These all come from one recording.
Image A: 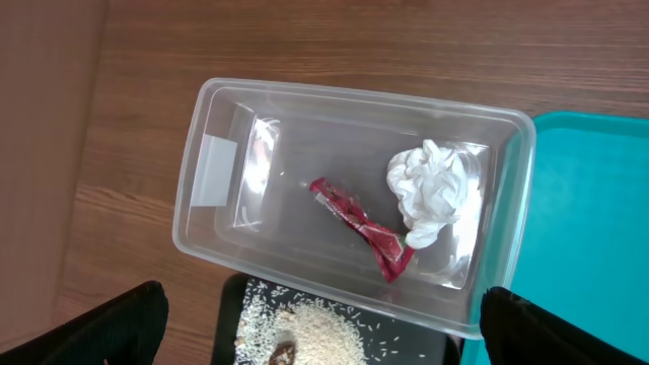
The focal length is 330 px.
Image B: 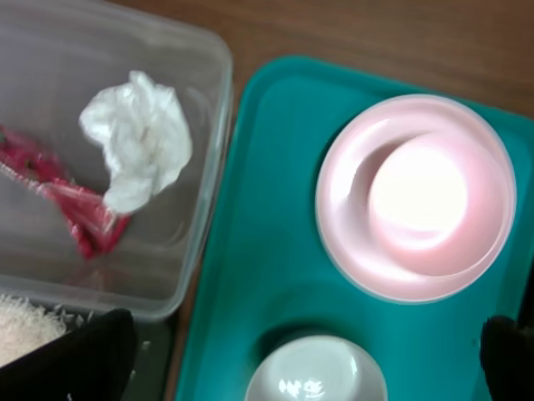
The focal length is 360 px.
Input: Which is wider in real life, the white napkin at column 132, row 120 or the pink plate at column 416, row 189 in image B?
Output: The pink plate
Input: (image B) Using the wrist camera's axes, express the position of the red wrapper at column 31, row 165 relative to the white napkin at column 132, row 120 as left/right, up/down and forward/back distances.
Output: 8cm to the left, 3cm down and 1cm forward
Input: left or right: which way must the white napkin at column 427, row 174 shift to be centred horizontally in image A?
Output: Left
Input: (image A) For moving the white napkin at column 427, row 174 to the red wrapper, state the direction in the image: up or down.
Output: Down
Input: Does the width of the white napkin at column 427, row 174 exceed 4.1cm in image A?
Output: Yes
